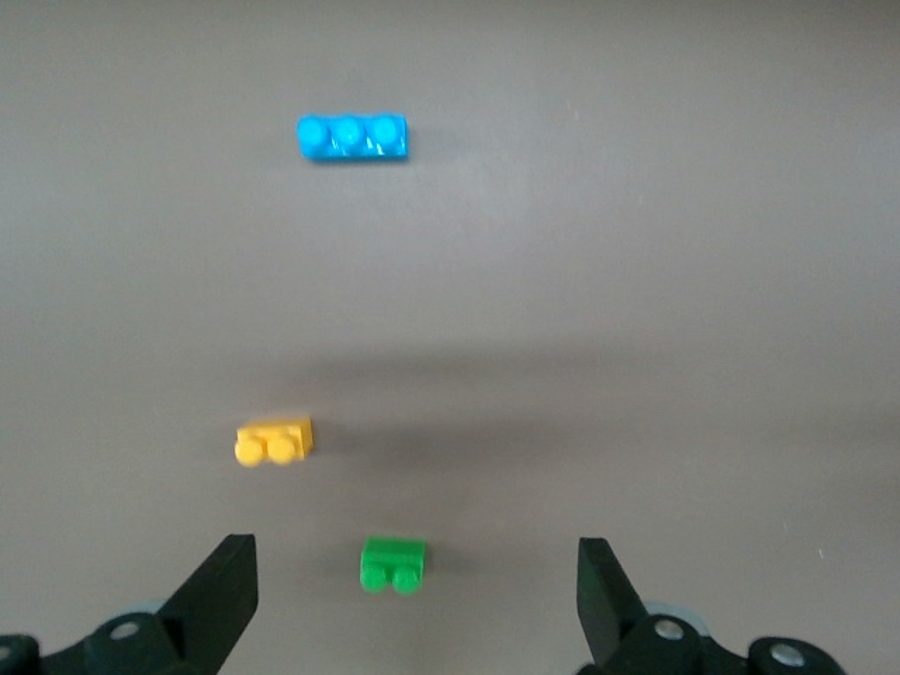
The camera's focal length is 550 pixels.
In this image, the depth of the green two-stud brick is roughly twenty-two inches.
